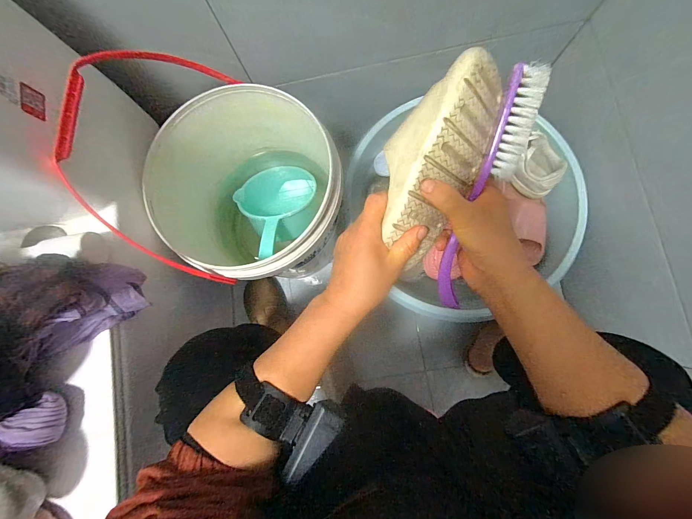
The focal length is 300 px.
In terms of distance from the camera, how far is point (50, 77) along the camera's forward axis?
1.105 ft

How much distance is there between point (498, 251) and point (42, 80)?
0.509m

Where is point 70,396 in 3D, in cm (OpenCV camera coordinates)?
(-31.6, 15.7, 33.8)

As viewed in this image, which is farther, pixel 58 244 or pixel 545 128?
pixel 545 128

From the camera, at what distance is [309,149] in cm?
62.2

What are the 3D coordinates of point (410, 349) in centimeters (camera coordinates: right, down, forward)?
(15.7, 21.9, 71.9)

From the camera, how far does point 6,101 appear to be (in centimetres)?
29.0

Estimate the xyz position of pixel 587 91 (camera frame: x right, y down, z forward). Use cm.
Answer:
(44.8, -31.1, 54.7)

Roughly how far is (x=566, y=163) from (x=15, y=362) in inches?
33.69

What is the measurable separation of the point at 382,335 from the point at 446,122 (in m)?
0.574

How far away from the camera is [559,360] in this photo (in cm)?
23.4

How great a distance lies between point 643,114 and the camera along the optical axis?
462mm

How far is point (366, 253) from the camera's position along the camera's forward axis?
0.896ft

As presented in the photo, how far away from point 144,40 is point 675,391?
2.469ft

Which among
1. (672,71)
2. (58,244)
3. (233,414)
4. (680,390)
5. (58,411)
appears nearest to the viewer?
(233,414)

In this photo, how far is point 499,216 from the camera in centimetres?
25.1

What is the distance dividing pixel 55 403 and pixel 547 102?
0.944 meters

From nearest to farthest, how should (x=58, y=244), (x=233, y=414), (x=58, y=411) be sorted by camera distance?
(x=233, y=414)
(x=58, y=411)
(x=58, y=244)

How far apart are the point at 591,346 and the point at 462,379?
48.9 cm

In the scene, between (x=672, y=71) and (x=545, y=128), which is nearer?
(x=672, y=71)

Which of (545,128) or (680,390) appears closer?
(680,390)

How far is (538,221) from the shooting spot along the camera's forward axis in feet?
1.884

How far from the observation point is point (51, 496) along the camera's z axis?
1.057ft
